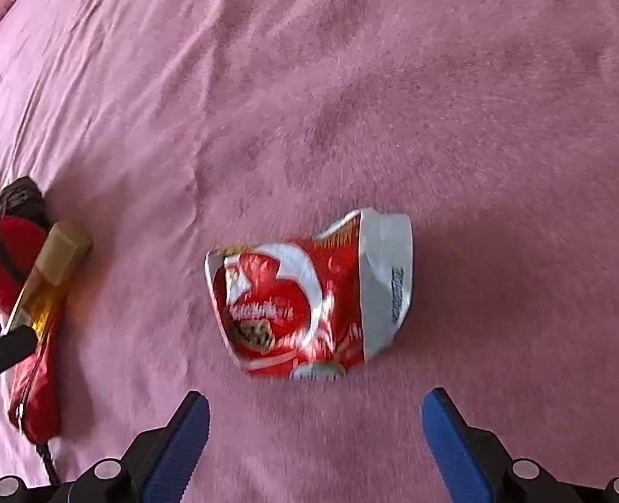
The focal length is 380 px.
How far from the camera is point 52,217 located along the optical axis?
0.875 ft

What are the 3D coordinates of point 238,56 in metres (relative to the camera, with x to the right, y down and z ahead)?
(-0.042, -0.118, 0.200)

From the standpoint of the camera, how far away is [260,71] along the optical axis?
0.191m

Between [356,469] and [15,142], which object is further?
[15,142]

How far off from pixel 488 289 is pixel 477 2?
148 mm

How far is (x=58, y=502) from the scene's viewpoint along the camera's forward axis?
58mm

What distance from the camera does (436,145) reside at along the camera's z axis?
149 mm

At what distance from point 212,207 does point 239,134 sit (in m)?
0.041

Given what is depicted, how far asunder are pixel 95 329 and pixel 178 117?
14.9 cm

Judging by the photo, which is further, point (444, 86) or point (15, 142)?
point (15, 142)

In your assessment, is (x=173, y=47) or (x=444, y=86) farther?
(x=173, y=47)

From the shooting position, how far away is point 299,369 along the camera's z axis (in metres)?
0.134

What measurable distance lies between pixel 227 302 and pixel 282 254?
3.3 centimetres

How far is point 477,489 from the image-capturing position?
0.066m

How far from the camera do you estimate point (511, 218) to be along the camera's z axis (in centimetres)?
13.3

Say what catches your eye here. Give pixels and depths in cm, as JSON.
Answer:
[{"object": "bottle", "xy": [53, 271], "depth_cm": 21.7}, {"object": "pink bedspread", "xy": [500, 73], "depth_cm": 14.1}]

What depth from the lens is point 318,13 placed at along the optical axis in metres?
0.183

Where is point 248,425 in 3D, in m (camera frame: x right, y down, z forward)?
(-0.029, 0.082, 0.162)
